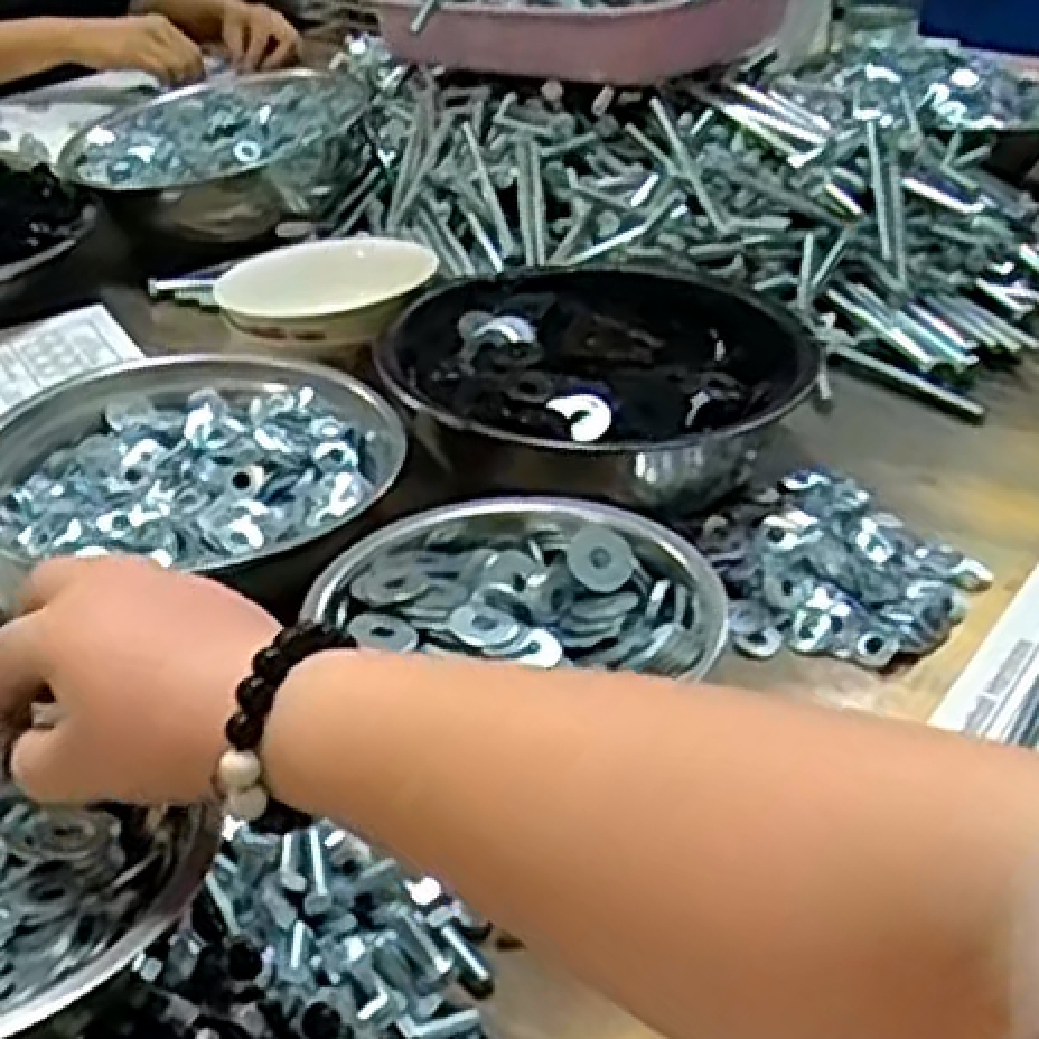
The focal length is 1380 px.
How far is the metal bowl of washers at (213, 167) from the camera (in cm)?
111.9
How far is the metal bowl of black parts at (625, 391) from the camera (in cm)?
78.4
